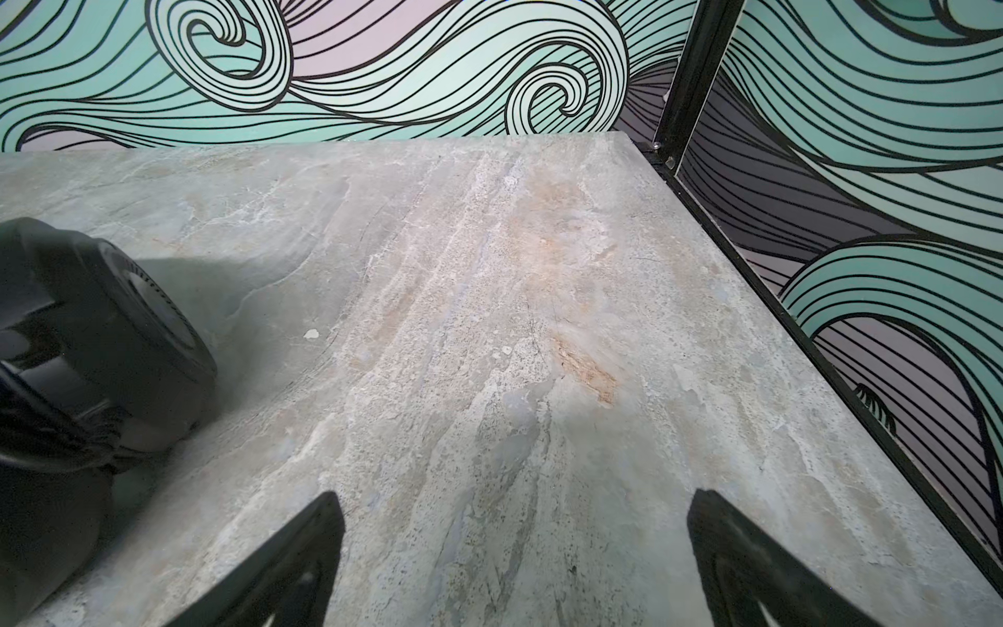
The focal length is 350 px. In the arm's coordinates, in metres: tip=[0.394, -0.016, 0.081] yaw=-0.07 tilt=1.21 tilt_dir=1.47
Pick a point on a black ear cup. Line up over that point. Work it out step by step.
Black ear cup: at (108, 336)
Going straight down, the gripper lands at: (500, 564)
Offset right in the picture ≈ -0.149 m
Offset up in the picture ≈ 0.057 m
Picture right, in the arm's axes = (cos(yaw), sin(yaw)) = (cos(-0.07), sin(-0.07)) = (0.998, -0.070)
Picture up, in the arm's axes = (-sin(yaw), cos(yaw)) = (0.070, 0.998)
Move = offset right · picture right + offset up · picture up = -0.149 · (0.998, -0.070) + 0.057 · (0.070, 0.998) = (-0.145, 0.067) m
Goal = tip + move = (0.394, -0.016) + (-0.145, 0.067) = (0.249, 0.051) m
Length of the move = √((-0.145)² + 0.067²) = 0.160 m
Lined up before the move (within 0.02 m)? 0.160 ≥ 0.02, so no
